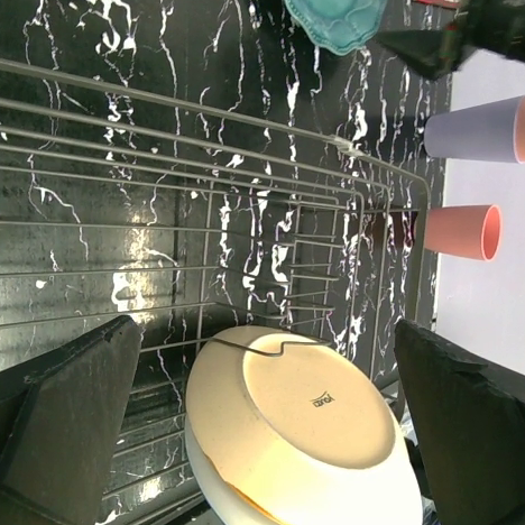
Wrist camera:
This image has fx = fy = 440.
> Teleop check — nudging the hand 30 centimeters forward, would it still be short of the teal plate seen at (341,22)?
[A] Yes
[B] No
A
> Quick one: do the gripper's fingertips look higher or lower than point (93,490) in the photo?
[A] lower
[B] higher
B
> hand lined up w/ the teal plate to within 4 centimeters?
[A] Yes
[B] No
B
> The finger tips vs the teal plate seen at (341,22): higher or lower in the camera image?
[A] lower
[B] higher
A
